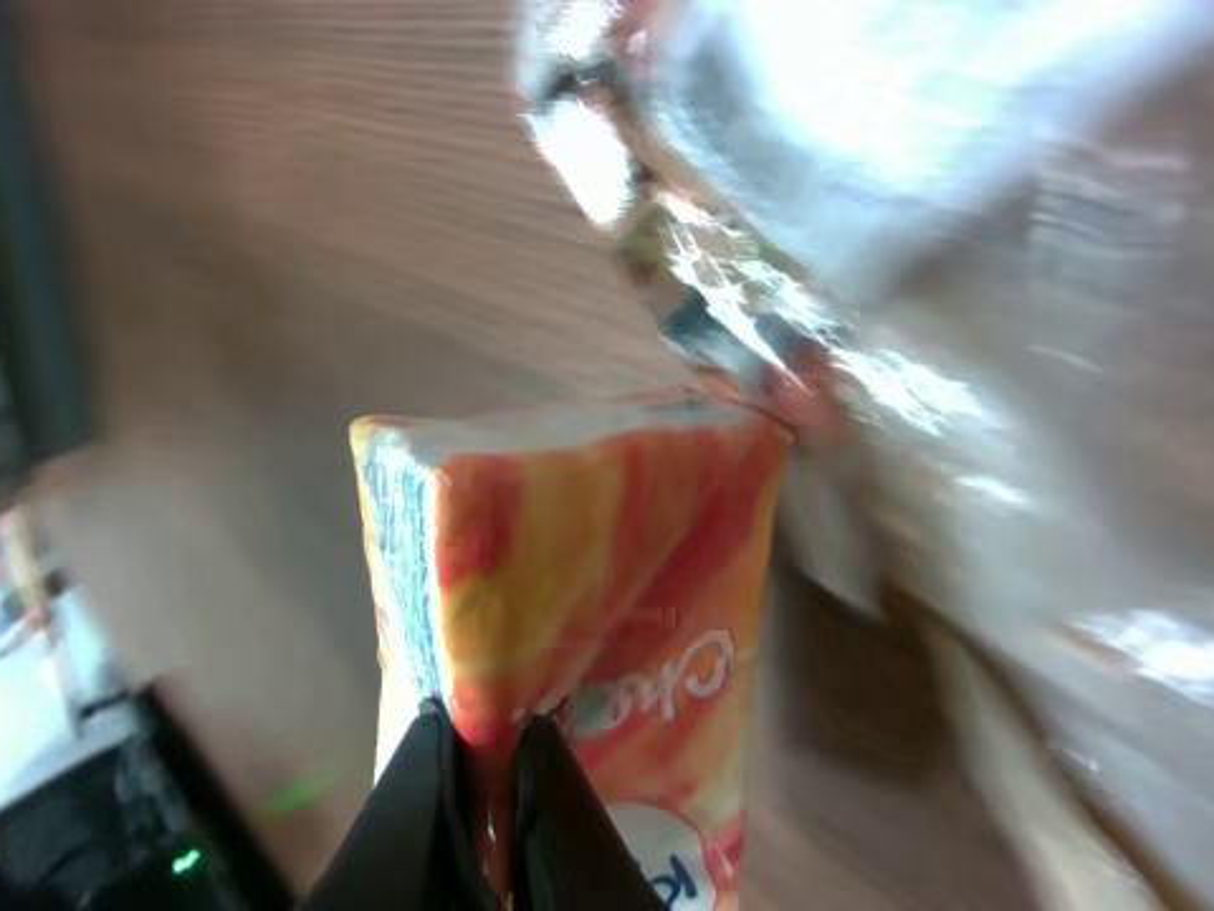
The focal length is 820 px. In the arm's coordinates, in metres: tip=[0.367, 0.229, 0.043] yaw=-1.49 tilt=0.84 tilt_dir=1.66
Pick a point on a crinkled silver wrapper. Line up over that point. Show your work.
Crinkled silver wrapper: pixel (947, 201)
Going straight down, the gripper lands at: (748, 580)
Error right in the image: about 0.017 m
Error up in the image: about 0.059 m
Image right, in the arm's axes = (cos(yaw), sin(yaw)) = (cos(-1.49), sin(-1.49)) = (0.081, -0.997)
Image up, in the arm's axes = (-sin(yaw), cos(yaw)) = (0.997, 0.081)
Move = error right * image right + error up * image up = 0.017 * (0.081, -0.997) + 0.059 * (0.997, 0.081) = (0.060, -0.012) m
New position = tip + move = (0.367, 0.229) + (0.060, -0.012) = (0.427, 0.217) m
Length of the move = sqrt(0.060^2 + (-0.012)^2) = 0.061 m
Lined up to begin with (within 0.02 m)? 0.061 >= 0.02, so no
